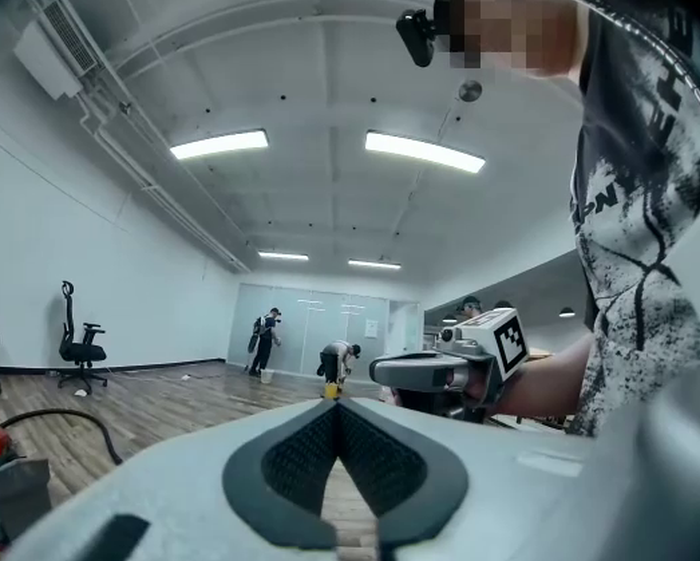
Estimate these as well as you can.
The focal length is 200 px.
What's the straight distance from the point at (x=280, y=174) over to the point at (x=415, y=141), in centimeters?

about 262.2 cm

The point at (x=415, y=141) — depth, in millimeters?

about 1697 mm

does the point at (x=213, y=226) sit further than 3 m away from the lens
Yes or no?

yes

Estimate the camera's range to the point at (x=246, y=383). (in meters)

about 3.298 m

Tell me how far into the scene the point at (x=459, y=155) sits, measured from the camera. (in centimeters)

about 175.3 cm

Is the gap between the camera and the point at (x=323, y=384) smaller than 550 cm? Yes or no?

yes

